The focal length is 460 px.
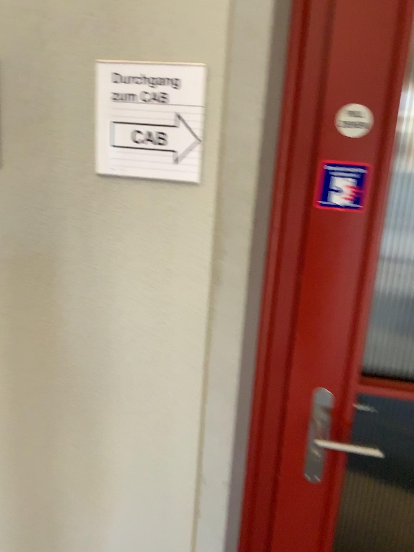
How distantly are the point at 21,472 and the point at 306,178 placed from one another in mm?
989

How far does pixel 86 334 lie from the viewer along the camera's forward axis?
1.02 meters

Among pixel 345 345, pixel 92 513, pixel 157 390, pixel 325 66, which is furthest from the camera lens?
pixel 92 513

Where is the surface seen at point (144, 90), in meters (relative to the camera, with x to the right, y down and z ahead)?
(-0.12, -0.34, 0.87)

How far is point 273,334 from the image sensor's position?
3.34 ft

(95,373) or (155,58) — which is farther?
(95,373)

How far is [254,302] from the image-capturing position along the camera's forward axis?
925 mm

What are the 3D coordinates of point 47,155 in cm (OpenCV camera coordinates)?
(-33, -24, 94)

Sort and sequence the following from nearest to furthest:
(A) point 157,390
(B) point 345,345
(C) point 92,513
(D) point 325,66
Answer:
(D) point 325,66, (B) point 345,345, (A) point 157,390, (C) point 92,513

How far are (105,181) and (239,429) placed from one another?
1.97 feet

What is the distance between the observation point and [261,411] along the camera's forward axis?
1033 millimetres

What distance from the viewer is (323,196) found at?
2.95 ft

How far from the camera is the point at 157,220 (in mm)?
924

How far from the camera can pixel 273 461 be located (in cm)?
107

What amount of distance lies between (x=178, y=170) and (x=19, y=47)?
0.40 meters

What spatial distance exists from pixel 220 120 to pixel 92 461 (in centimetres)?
83

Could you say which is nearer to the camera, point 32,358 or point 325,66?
point 325,66

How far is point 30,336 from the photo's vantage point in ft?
3.46

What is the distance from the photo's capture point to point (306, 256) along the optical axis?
947mm

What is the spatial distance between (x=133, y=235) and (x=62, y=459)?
598mm

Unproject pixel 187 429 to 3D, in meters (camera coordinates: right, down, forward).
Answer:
(-0.04, 0.36, 1.02)

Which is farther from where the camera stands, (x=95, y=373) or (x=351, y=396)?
(x=95, y=373)

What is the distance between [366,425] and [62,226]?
2.48 ft
